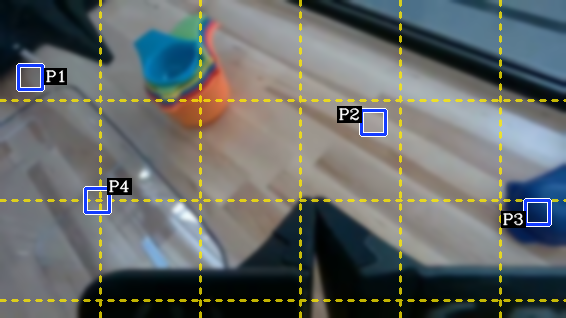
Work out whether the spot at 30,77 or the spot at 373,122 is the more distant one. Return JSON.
{"value": "spot at 30,77"}

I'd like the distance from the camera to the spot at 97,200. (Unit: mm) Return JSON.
{"value_mm": 318}

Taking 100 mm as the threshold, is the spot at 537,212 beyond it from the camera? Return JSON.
{"value": true}

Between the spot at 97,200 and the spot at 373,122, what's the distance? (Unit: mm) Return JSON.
{"value_mm": 314}

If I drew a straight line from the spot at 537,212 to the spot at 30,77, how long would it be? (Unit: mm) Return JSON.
{"value_mm": 662}

